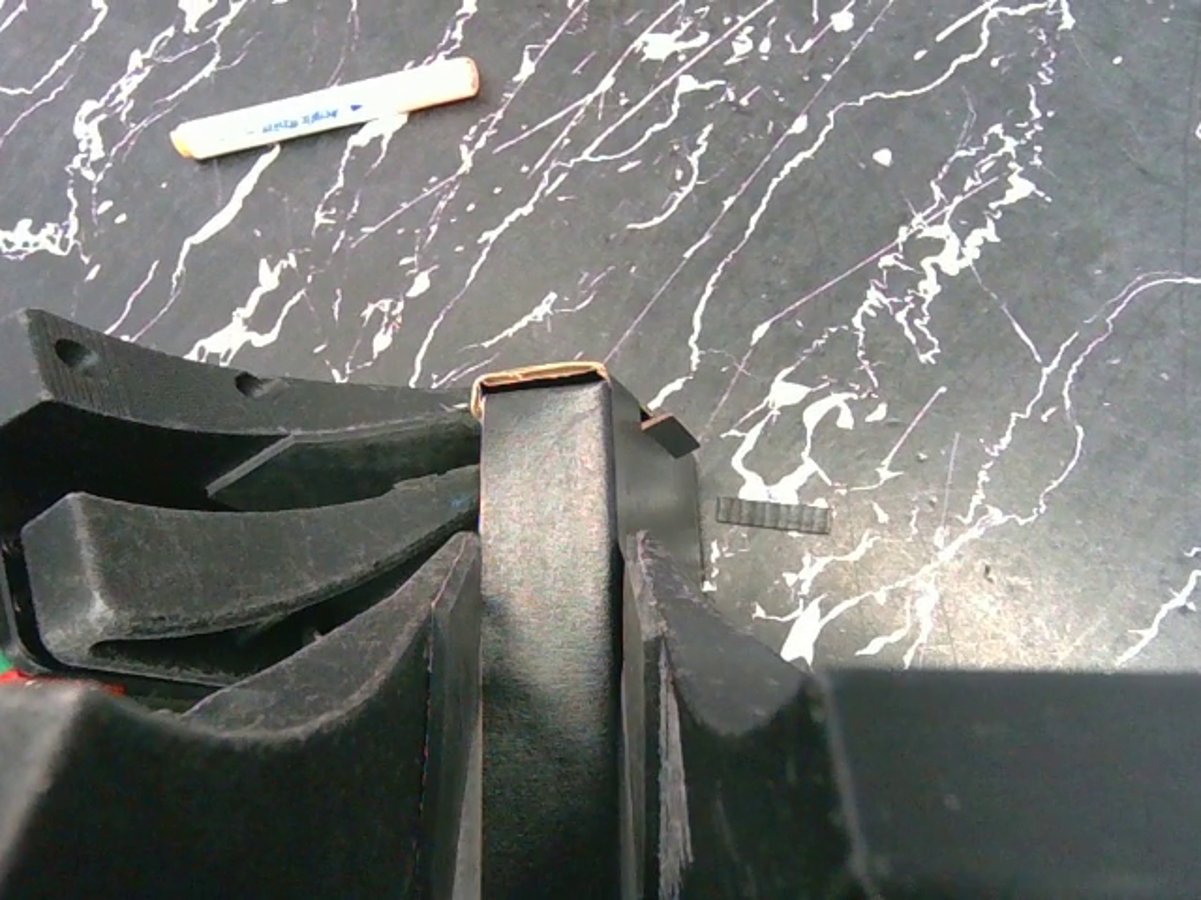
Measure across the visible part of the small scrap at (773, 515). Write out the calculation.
Physical size: about 2.9 cm
Edges: (717, 510), (829, 521)
Size in pixels = sqrt((829 - 717)^2 + (521 - 510)^2) = 113 px
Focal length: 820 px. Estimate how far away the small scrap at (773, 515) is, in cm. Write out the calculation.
Depth = focal length * physical size / size in pixels = 820 * 2.9 / 113 = 21.0 cm
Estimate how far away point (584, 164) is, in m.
0.258
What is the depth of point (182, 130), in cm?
30.3
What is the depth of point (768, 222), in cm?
23.5
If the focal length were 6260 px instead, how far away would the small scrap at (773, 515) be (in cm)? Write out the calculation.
Depth = focal length * physical size / size in pixels = 6260 * 2.9 / 113 = 160.7 cm
